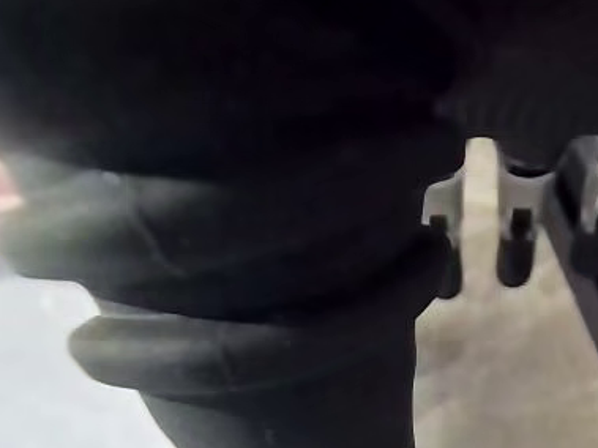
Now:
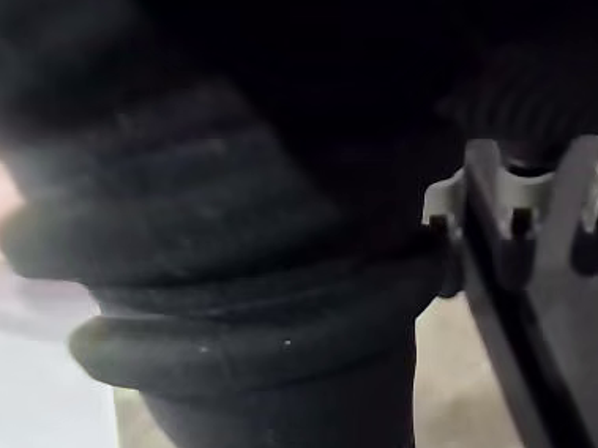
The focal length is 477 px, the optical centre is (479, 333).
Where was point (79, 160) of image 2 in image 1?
on the gripper
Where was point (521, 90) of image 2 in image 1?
on the gripper
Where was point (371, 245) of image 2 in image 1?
on the gripper
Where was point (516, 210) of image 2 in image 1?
on the gripper
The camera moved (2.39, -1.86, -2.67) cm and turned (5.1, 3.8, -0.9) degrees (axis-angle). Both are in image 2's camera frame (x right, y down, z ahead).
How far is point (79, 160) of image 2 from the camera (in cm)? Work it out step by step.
Match in image 1: it moves with the camera, so can't triangulate
Depth ≈ 4.3 cm
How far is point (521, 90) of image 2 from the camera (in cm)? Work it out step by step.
Match in image 1: it moves with the camera, so can't triangulate
Depth ≈ 6.1 cm
